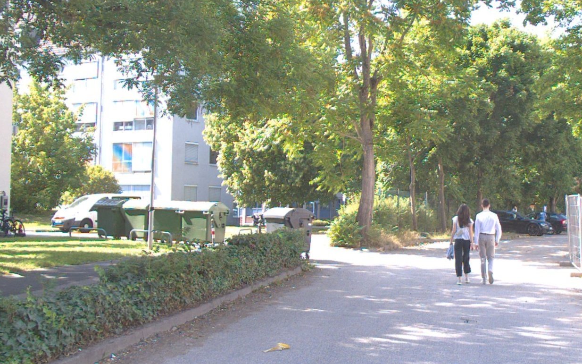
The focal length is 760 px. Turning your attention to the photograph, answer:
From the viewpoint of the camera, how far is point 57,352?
6717 millimetres

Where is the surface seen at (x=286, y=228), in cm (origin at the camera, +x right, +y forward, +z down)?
(-11, 1893, 109)

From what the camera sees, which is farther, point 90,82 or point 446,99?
point 90,82

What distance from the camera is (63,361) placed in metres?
6.60

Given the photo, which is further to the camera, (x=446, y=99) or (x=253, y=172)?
(x=253, y=172)

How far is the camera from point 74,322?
708cm

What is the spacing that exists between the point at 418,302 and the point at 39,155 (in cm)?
3625

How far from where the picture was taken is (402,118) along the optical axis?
31.8 m

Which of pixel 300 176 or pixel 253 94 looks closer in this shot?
pixel 253 94

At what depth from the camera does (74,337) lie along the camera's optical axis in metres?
7.01

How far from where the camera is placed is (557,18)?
2783 cm

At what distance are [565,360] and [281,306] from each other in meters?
4.74

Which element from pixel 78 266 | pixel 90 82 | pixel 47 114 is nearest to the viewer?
pixel 78 266

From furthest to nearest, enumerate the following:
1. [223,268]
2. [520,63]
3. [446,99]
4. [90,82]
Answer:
[90,82], [520,63], [446,99], [223,268]

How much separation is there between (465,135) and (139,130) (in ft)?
99.4

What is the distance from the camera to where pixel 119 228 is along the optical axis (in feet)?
87.7

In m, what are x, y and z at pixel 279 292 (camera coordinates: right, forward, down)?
(-0.20, 13.21, 1.82)

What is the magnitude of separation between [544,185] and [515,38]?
21862 millimetres

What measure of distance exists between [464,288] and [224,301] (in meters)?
5.97

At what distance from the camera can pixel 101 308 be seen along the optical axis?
7.70m

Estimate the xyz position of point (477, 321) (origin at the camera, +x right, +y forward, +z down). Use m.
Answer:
(2.68, 10.76, 1.91)

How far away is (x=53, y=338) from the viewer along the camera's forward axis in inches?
264

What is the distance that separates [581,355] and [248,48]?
6952 mm
